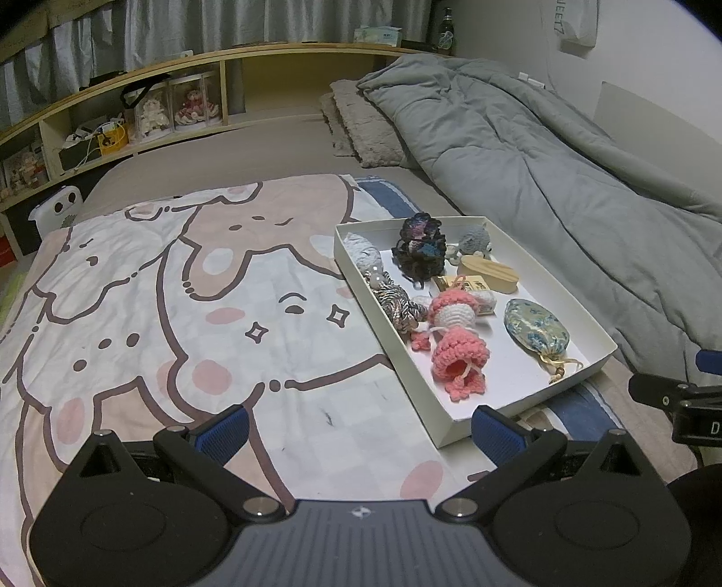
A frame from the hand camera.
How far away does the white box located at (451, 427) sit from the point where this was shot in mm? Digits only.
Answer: 259
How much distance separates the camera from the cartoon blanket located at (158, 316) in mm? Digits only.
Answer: 373
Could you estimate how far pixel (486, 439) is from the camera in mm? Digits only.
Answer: 127
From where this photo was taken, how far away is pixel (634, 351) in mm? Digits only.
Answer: 356
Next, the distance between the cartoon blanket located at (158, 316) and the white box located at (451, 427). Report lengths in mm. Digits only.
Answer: 362
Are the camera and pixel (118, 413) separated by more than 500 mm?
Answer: no
